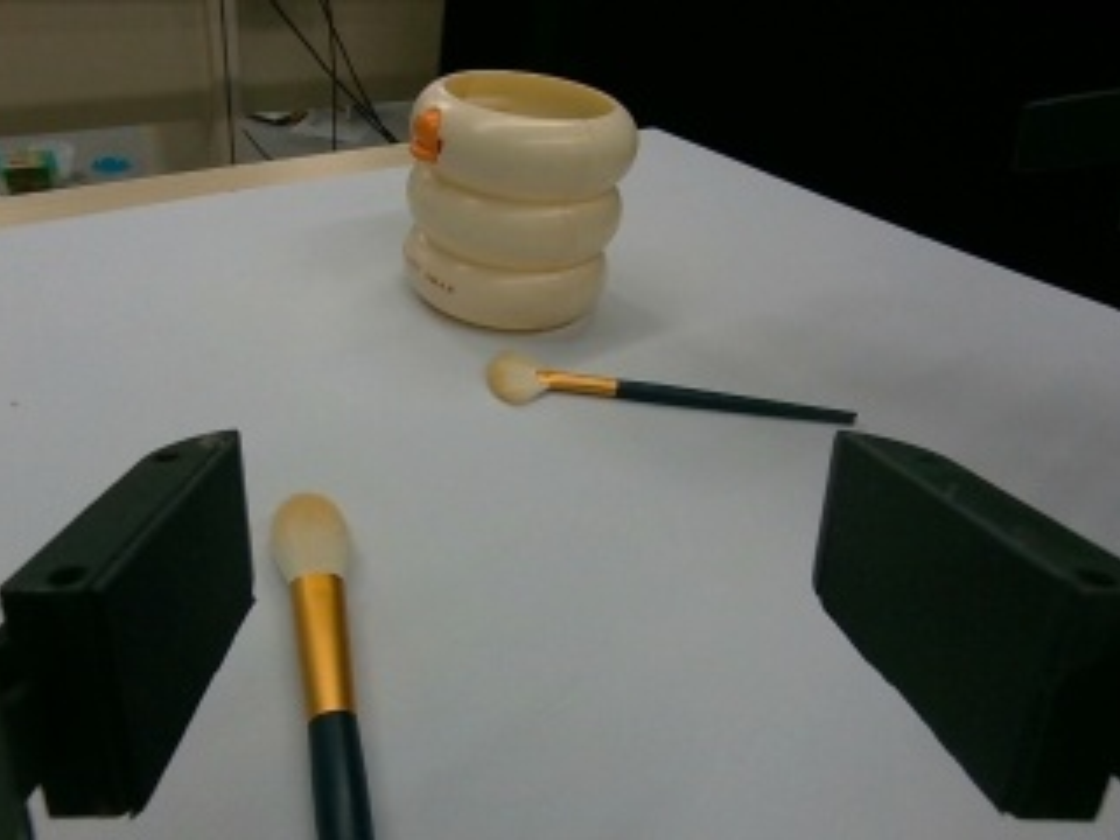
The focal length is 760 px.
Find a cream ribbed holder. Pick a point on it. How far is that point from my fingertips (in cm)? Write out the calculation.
Where the fingertips would meet: at (537, 470), depth ≈ 11.4 cm
Cream ribbed holder: at (519, 134), depth ≈ 30.7 cm
Ahead = object depth - fingertip depth = 30.7 - 11.4 = 19.3 cm
Right of the fingertips ≈ 0.9 cm
Down from the fingertips ≈ -12.3 cm
Total distance = √(ahead² + right² + down²) = √(19.3² + 0.9² + (-12.3)²) = 22.9 cm
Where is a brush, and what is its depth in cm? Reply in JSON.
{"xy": [309, 530], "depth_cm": 23.5}
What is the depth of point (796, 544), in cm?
27.5
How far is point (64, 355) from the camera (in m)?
0.316
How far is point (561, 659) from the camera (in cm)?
22.4
